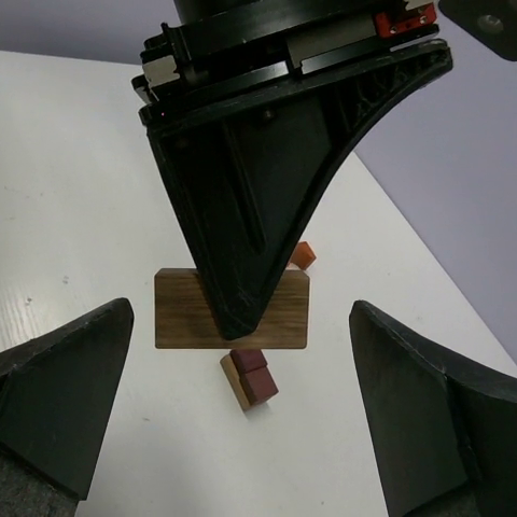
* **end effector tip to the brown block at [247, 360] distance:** 30.3 cm
